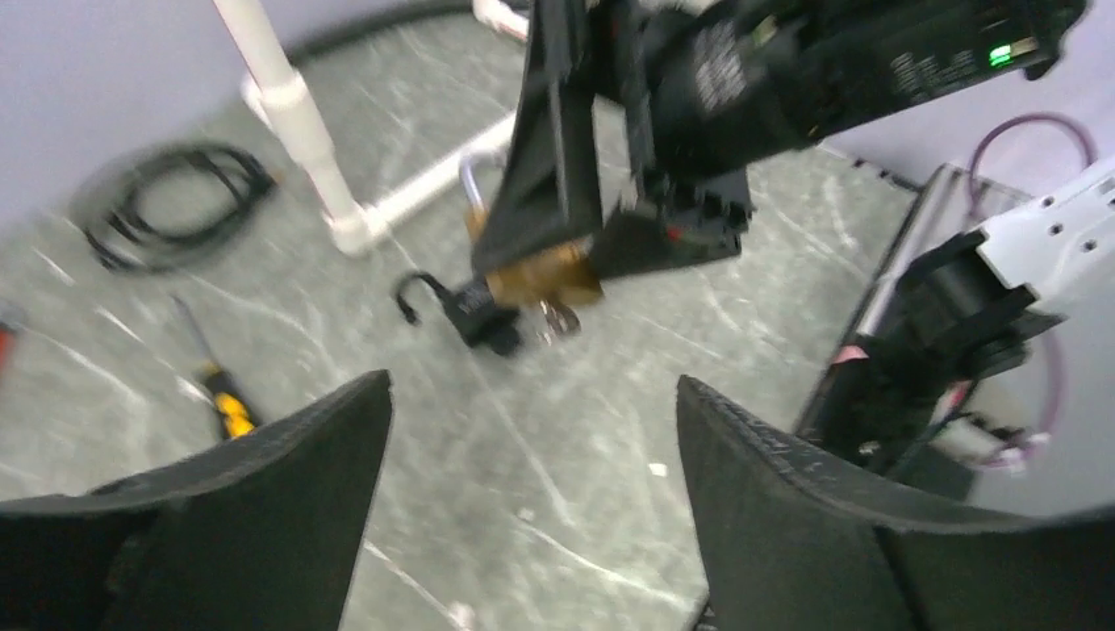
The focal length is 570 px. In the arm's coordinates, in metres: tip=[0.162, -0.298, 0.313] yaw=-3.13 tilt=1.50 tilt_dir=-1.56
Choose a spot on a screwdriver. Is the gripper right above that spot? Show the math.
Screwdriver: pixel (230, 410)
Spot straight below the gripper: (530, 590)
Gap right in the image ≈ -0.232 m
Gap up in the image ≈ 0.115 m
Image right, in the arm's axes = (cos(yaw), sin(yaw)) = (cos(-3.13), sin(-3.13)) = (-1.000, -0.012)
Image up, in the arm's axes = (-sin(yaw), cos(yaw)) = (0.012, -1.000)
Move = gap right * image right + gap up * image up = -0.232 * (-1.000, -0.012) + 0.115 * (0.012, -1.000) = (0.233, -0.112) m
Goal = tip + move = (0.162, -0.298) + (0.233, -0.112) = (0.395, -0.410) m
Distance to move = sqrt(0.233^2 + (-0.112)^2) = 0.259 m
Lined up (within 0.02 m)? 0.259 >= 0.02, so no
